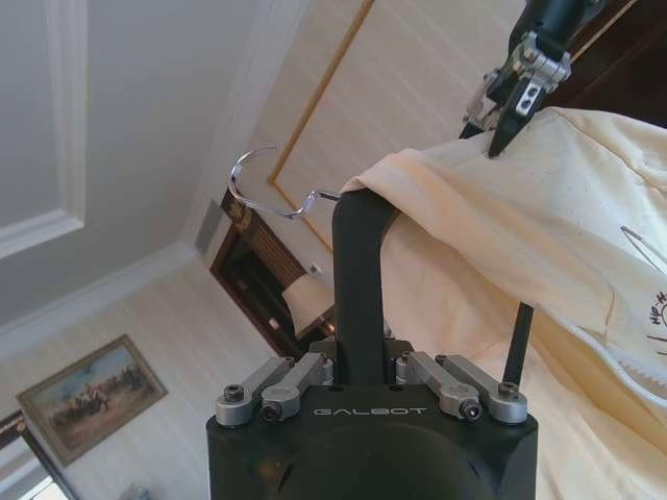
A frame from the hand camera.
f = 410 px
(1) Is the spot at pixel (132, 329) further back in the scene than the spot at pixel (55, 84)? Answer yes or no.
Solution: yes
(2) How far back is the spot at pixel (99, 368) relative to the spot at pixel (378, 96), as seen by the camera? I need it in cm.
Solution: about 111 cm
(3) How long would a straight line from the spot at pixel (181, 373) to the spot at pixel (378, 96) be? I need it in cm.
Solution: about 275 cm
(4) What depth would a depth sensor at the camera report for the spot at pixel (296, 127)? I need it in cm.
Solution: about 253 cm
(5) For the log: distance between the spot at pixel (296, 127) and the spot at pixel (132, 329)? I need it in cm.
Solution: about 226 cm
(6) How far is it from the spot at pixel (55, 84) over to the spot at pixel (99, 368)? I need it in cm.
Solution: about 221 cm
